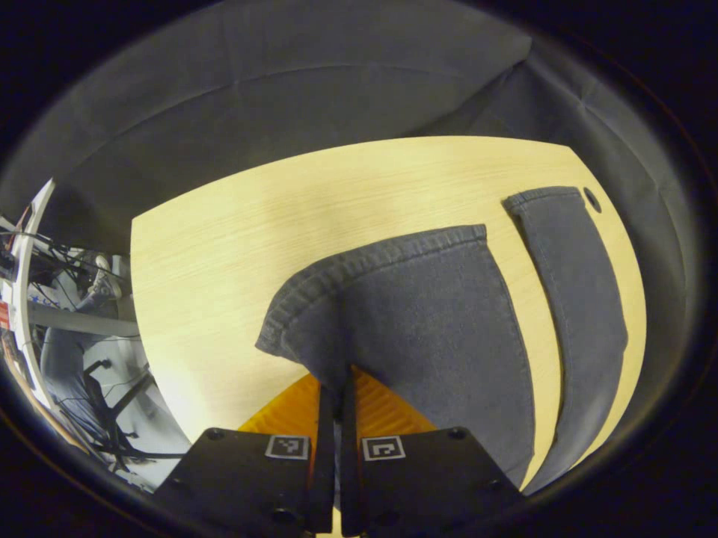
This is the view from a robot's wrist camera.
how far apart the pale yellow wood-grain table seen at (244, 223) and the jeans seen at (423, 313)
16.8 centimeters
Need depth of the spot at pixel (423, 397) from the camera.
16.1 centimeters
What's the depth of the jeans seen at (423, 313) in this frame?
18.1 centimeters
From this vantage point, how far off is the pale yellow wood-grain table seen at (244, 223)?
17.9 centimeters
